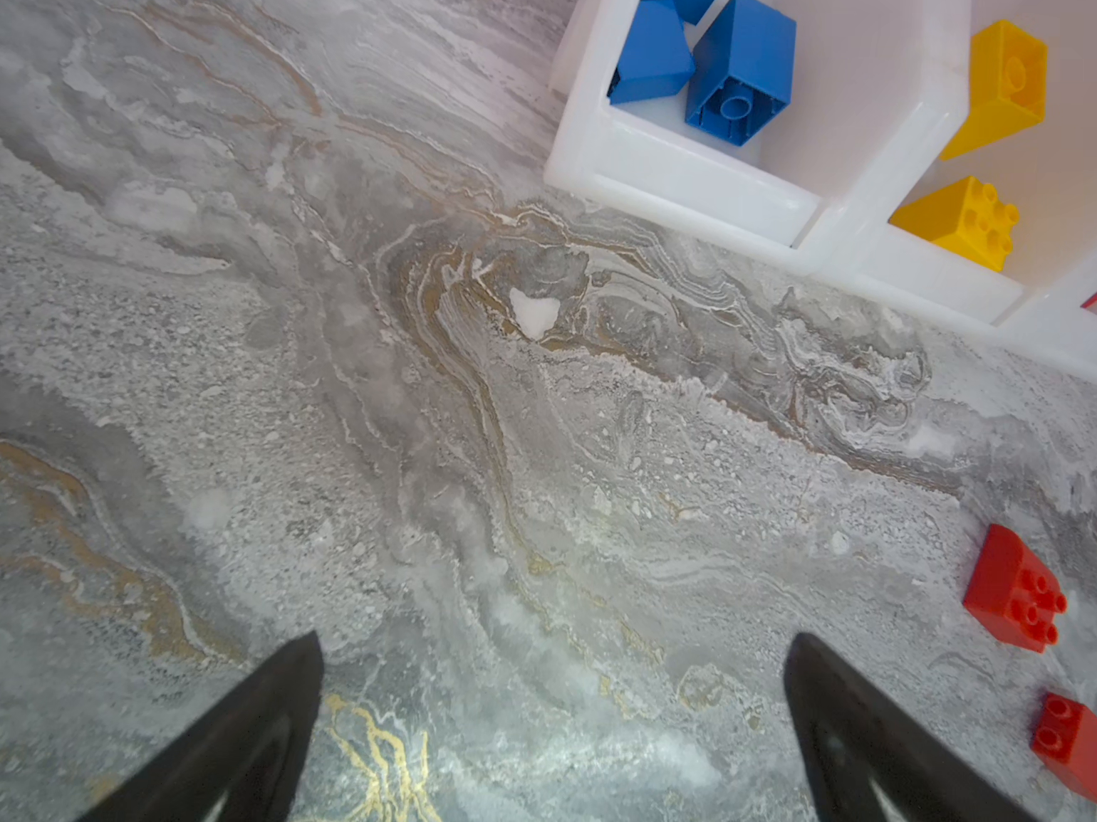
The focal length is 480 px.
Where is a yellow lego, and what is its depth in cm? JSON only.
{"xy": [1007, 52], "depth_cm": 19.8}
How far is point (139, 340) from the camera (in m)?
0.151
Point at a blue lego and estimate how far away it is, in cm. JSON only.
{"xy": [746, 49], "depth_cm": 19.7}
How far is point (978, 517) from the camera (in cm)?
26.1
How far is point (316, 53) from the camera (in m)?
0.177
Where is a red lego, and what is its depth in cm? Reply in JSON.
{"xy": [1011, 598], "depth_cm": 23.6}
